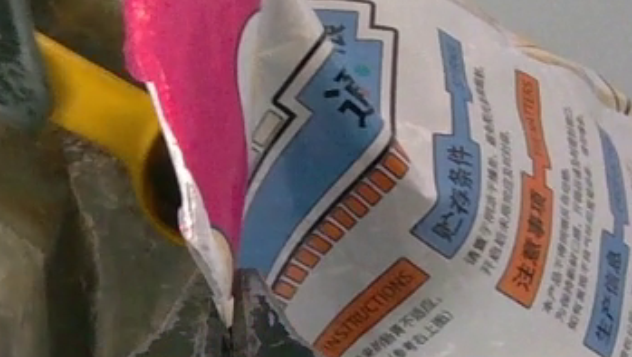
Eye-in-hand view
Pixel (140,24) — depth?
approx. 132 mm

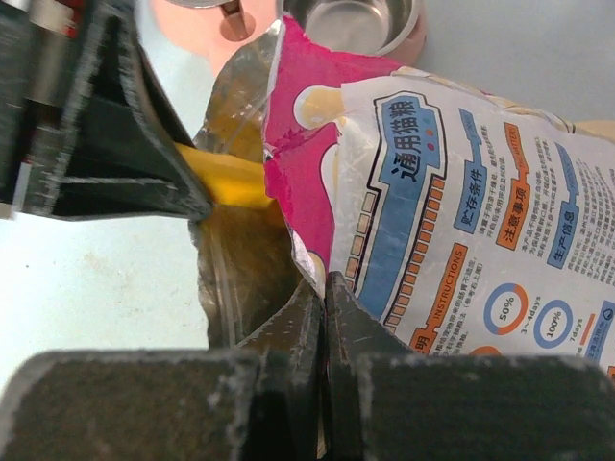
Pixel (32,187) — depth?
approx. 166 mm

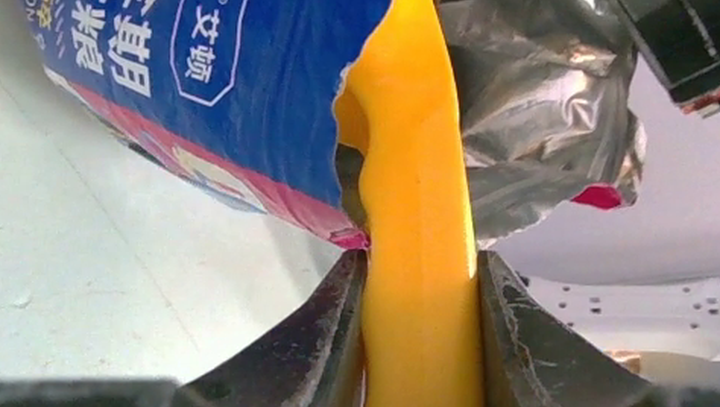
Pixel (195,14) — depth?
approx. 179 mm

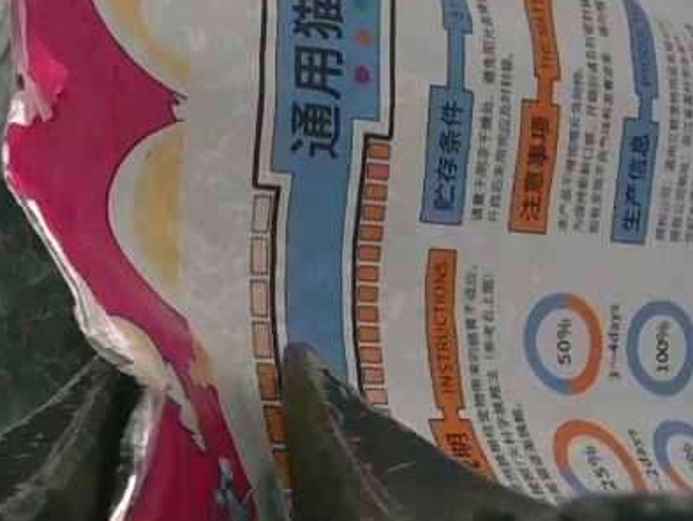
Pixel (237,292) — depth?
approx. 138 mm

